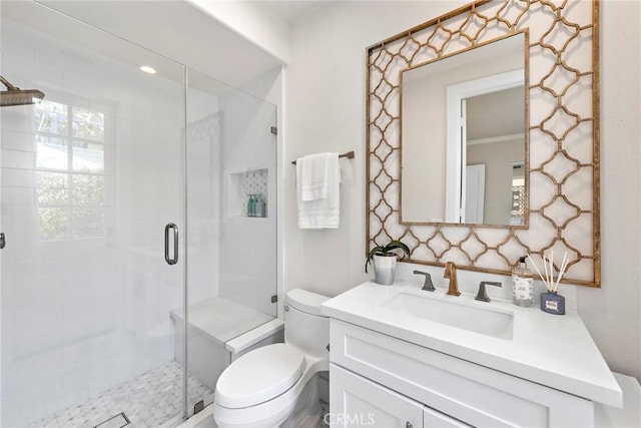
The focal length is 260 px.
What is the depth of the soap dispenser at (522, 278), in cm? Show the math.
Endpoints: (522, 255), (522, 306)
Real span ~ 19.8 cm
Span in pixels = 306 - 255 = 51 px
Distance = focal length * real span / span in pixels = 260 * 19.8 / 51 = 100.9 cm
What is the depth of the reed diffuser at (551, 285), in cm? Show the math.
Endpoints: (548, 251), (548, 313)
Real span ~ 23.4 cm
Span in pixels = 313 - 251 = 62 px
Distance = focal length * real span / span in pixels = 260 * 23.4 / 62 = 98.1 cm
